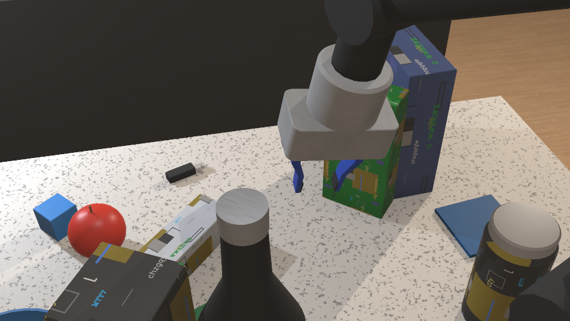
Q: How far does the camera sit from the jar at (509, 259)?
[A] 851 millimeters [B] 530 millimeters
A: B
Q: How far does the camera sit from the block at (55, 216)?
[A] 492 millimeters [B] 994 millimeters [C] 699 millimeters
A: C
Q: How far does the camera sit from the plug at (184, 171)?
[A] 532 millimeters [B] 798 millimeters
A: B
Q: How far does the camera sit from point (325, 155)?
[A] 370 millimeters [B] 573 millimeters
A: B
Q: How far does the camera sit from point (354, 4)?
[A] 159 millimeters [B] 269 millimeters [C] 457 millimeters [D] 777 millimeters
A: C
